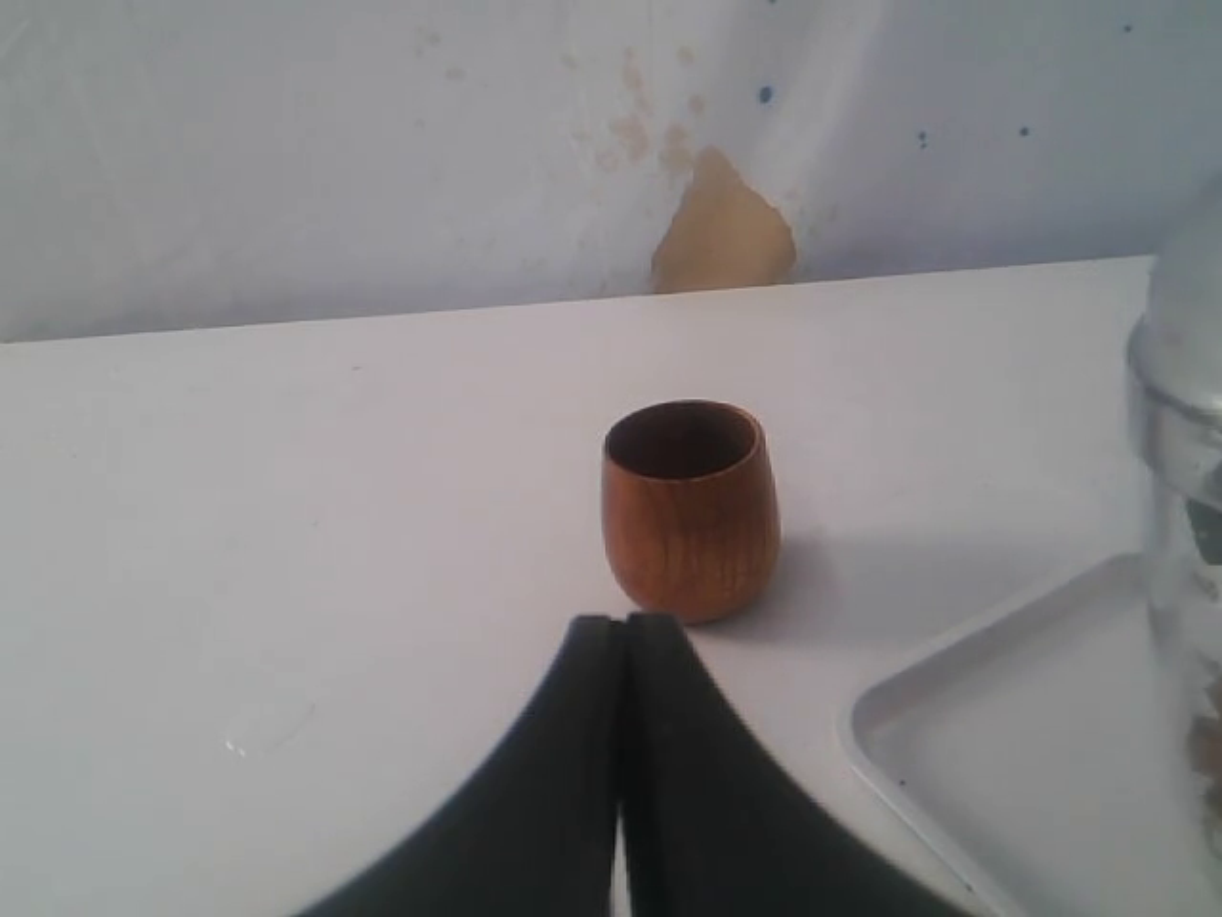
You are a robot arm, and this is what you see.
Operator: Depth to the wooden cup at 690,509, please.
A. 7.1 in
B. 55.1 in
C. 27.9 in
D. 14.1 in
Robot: D
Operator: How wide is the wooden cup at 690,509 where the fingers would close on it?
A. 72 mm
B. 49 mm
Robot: A
